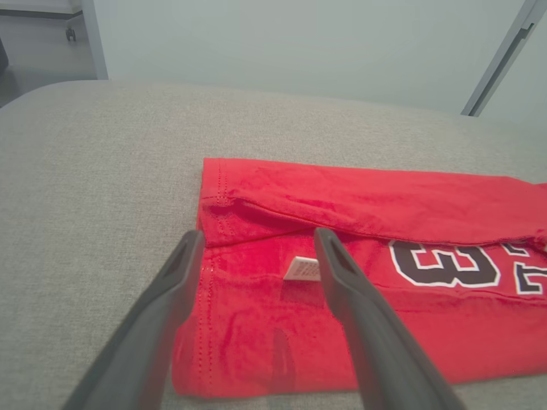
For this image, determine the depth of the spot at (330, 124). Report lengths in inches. 13.6
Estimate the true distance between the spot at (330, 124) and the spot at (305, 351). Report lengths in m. 0.269
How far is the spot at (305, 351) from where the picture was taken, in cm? 14.7
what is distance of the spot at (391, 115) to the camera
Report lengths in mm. 399
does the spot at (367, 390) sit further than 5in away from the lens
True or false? false
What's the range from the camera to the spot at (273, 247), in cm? 19.2
